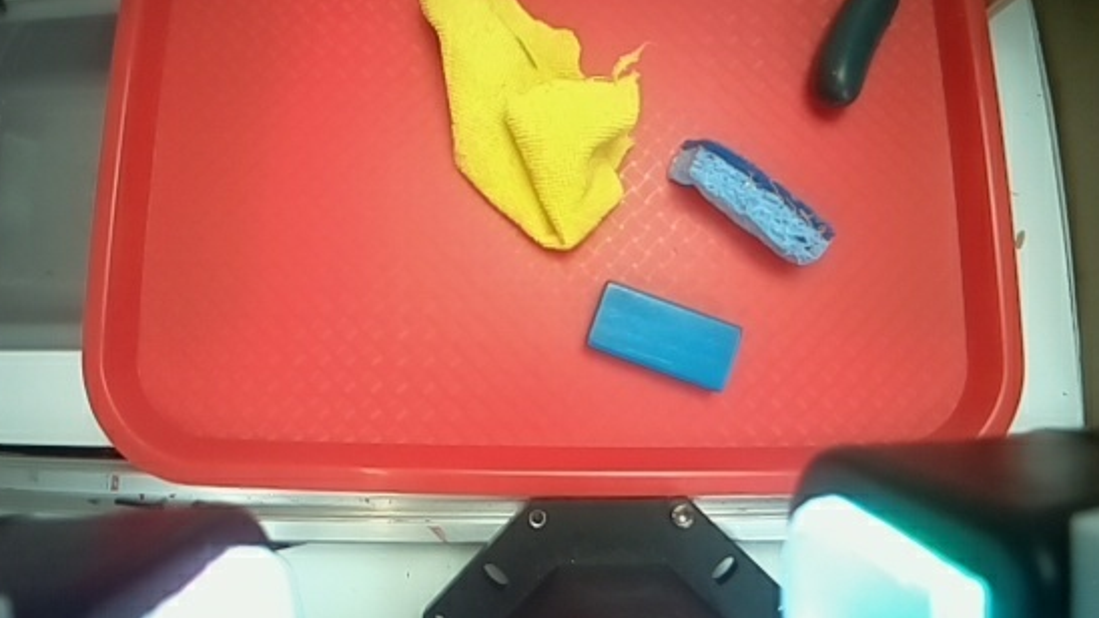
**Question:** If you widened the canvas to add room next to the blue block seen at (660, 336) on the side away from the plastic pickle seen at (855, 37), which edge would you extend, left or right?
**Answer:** Left

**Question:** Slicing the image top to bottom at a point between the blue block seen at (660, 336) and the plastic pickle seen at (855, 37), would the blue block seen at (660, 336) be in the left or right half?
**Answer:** Left

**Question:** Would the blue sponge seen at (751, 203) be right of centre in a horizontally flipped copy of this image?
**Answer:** No

